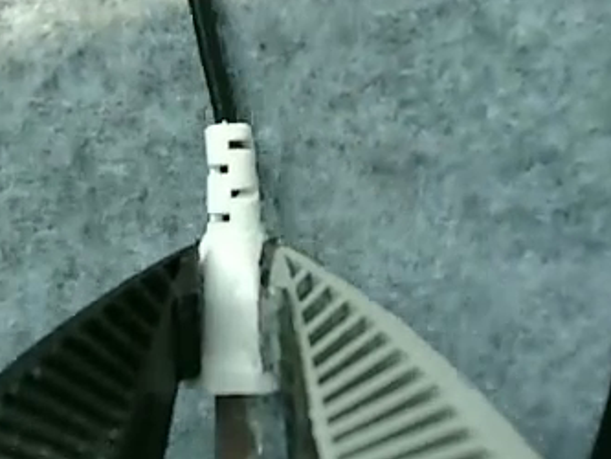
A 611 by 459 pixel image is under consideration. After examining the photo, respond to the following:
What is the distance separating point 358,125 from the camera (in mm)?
118

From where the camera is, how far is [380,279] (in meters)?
0.123

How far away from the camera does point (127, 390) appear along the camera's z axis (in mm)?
99

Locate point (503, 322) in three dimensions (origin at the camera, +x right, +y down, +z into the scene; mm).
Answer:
(29, 13, 125)

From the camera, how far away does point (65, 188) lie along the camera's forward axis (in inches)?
4.77

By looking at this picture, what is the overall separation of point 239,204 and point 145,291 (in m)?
0.019

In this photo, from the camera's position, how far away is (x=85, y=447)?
9.0 centimetres

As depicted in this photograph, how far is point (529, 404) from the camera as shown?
0.419 ft

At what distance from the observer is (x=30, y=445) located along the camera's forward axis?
0.089 m

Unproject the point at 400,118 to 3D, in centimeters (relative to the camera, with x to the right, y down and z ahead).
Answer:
(1.4, -1.6, 11.8)

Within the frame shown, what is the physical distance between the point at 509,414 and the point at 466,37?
0.183 feet

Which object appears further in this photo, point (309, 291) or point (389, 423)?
point (309, 291)

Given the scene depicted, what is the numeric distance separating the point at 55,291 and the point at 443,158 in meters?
0.061

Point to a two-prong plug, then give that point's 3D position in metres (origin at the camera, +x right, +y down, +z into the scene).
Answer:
[230,285], at (-0.011, 0.008, 0.120)

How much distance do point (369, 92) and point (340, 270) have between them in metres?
0.026

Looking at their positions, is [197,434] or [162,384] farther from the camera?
[197,434]

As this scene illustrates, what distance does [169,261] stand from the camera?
11.9 cm
